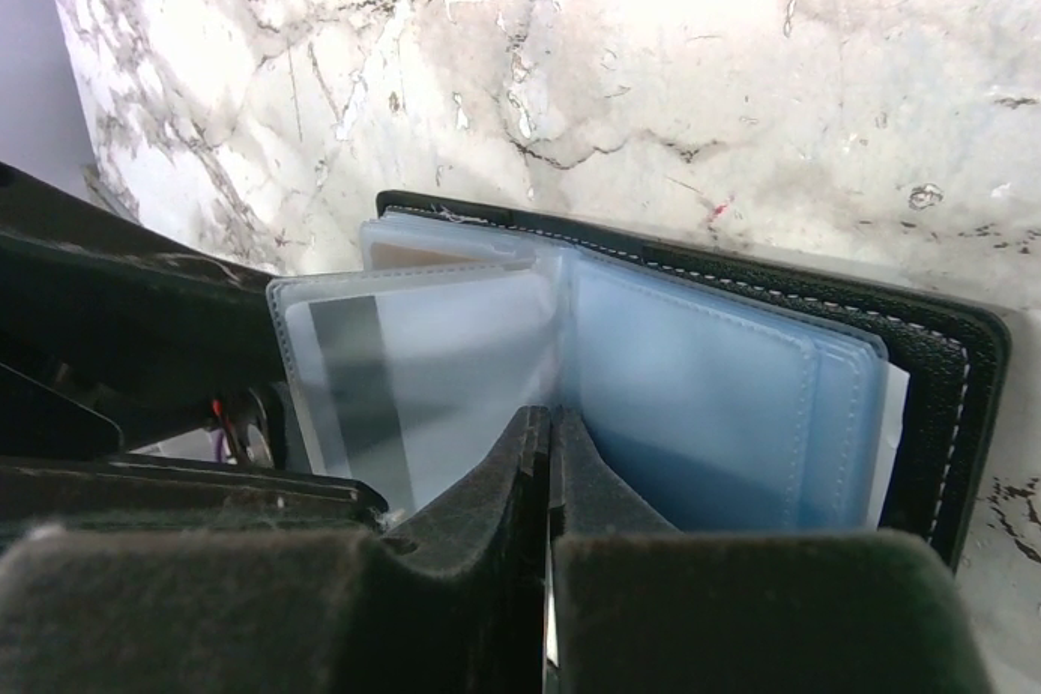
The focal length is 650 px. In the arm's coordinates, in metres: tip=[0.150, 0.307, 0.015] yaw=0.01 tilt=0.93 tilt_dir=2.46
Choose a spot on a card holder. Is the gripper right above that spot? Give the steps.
Card holder: pixel (947, 340)
Going straight down, the gripper lands at: (554, 419)
Gap right in the picture ≈ 0.077 m
Gap up in the picture ≈ 0.038 m
Picture right, in the arm's axes = (cos(yaw), sin(yaw)) = (cos(0.01), sin(0.01)) = (1.000, 0.010)
Picture up, in the arm's axes = (-sin(yaw), cos(yaw)) = (-0.010, 1.000)
Move = gap right × picture right + gap up × picture up = 0.077 × (1.000, 0.010) + 0.038 × (-0.010, 1.000) = (0.077, 0.039) m
Goal = tip + move = (0.150, 0.307) + (0.077, 0.039) = (0.227, 0.346) m
Length of the move = √(0.077² + 0.039²) = 0.086 m
Lined up (within 0.02 m)? 0.086 ≥ 0.02, so no
